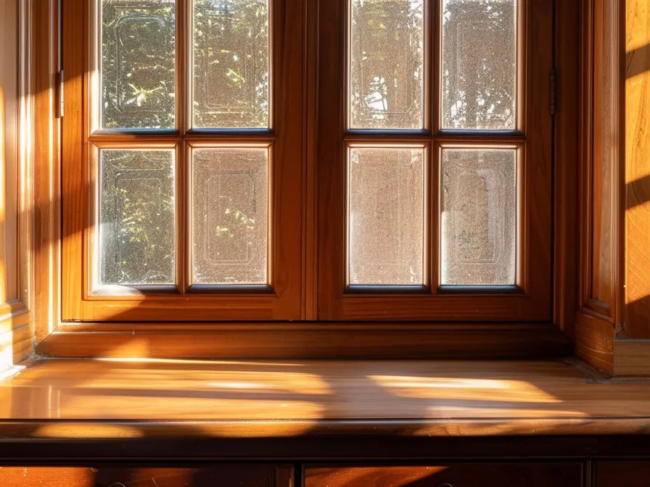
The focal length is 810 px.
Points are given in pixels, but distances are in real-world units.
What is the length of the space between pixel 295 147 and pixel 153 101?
1.12ft

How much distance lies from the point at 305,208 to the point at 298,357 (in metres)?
0.34

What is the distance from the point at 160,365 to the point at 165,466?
479 millimetres

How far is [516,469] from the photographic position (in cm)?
133

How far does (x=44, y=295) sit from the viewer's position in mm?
1821

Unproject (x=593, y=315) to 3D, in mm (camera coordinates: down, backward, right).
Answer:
(153, -1731, 568)

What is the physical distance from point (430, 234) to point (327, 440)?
2.25 feet

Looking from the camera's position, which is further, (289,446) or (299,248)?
(299,248)

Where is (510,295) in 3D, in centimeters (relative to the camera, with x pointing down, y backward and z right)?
(12, -187, 42)

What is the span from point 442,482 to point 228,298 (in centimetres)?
71

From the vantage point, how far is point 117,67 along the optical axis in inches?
72.4

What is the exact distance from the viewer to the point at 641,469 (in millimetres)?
1339

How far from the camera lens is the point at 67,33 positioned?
5.99ft

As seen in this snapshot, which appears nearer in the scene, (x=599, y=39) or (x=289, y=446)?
(x=289, y=446)

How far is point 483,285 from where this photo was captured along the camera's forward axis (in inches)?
73.8

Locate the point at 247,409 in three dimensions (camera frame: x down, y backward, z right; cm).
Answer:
(27, -132, -13)

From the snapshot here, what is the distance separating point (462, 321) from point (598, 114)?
21.3 inches

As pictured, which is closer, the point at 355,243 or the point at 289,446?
the point at 289,446

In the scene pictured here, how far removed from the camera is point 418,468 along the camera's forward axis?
1.31 m

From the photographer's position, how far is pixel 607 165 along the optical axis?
1664 millimetres

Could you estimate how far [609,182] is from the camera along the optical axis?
1664mm
